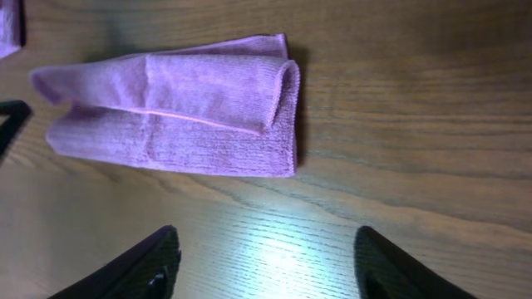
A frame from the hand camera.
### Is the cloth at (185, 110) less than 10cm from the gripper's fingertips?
nope

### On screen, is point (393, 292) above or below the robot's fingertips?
below

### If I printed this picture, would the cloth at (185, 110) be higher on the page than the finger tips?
yep

